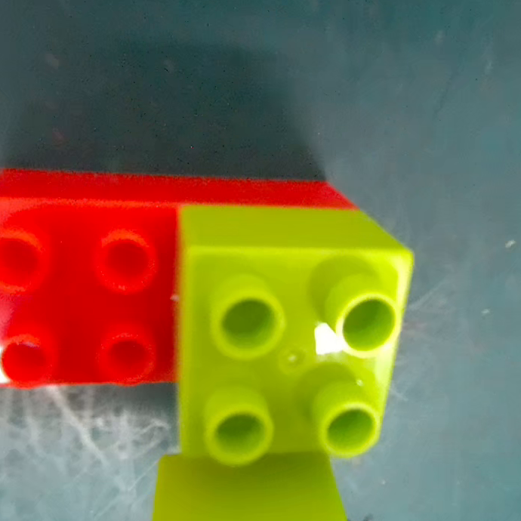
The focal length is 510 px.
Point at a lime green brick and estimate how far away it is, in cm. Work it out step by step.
Position in the image: (291, 278)
Edges: (178, 333), (397, 338)
Size in the image = √((397 - 178)² + (338 - 333)²) = 219 px
Actual size ≈ 3.1 cm
Distance = focal length × actual size / size in the image = 510 × 3.1 / 219 = 7.2 cm
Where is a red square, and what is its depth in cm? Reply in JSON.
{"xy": [69, 237], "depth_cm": 7.4}
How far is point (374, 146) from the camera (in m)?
0.100
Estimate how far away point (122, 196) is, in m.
0.078
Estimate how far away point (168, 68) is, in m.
0.088
